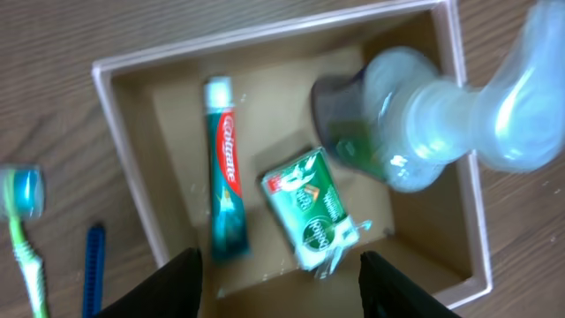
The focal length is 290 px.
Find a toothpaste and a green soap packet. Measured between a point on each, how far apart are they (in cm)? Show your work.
Toothpaste: at (230, 246), depth: about 23.1 cm
Green soap packet: at (298, 188), depth: about 22.9 cm
Difference across the image: about 7.2 cm
Depth difference = 23.1 - 22.9 = 0.2 cm
Total distance = sqrt(difference across the image^2 + depth difference^2) = sqrt(7.2^2 + 0.2^2) = 7.2 cm
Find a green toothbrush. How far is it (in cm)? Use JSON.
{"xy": [22, 185], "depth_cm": 20.6}
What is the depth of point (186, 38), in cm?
22.6
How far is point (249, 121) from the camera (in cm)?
24.4
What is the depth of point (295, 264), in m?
0.268
